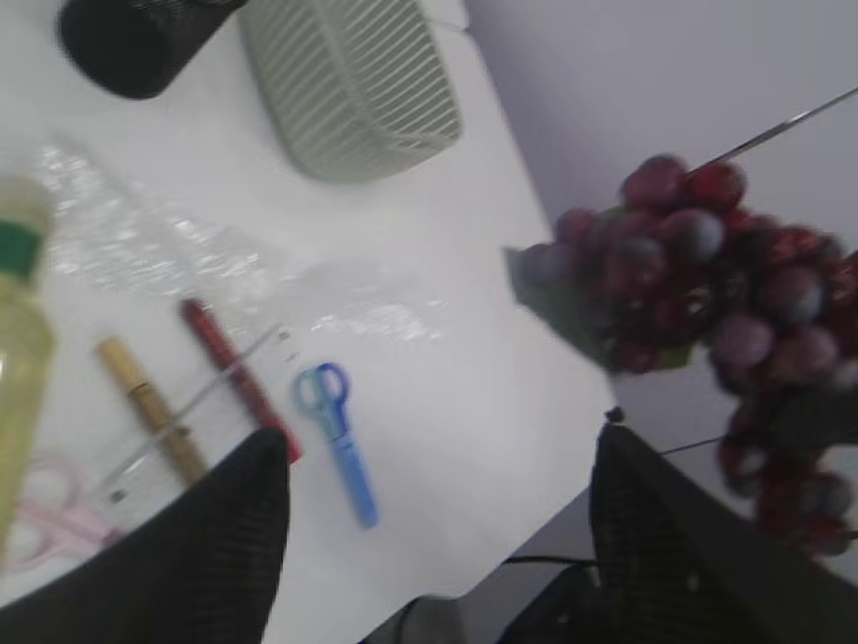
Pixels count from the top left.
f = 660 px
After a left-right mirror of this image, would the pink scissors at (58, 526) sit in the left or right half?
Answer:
Right
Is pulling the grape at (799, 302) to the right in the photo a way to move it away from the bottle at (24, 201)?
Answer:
Yes
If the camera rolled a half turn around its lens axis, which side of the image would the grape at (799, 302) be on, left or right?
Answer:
Left
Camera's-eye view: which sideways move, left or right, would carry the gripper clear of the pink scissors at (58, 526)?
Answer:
Right
